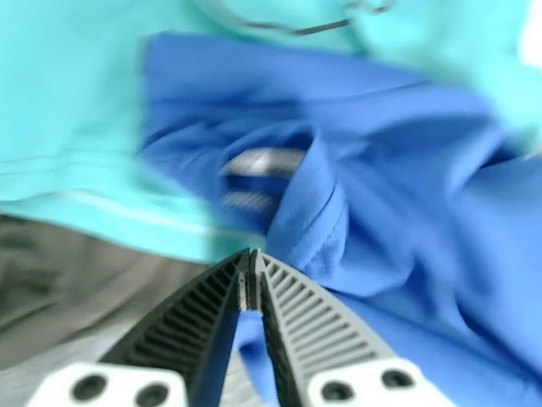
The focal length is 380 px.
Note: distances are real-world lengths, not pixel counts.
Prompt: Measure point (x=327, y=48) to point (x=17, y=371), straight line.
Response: ~21.6 centimetres.

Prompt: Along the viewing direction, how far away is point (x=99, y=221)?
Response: ~18.3 centimetres.

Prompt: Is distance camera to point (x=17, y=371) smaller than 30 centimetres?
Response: Yes.

